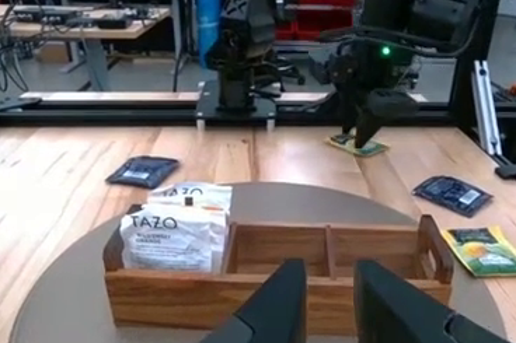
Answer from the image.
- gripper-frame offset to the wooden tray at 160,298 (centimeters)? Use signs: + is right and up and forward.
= (-10.2, -11.8, 18.2)
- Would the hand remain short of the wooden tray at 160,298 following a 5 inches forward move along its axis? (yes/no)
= Yes
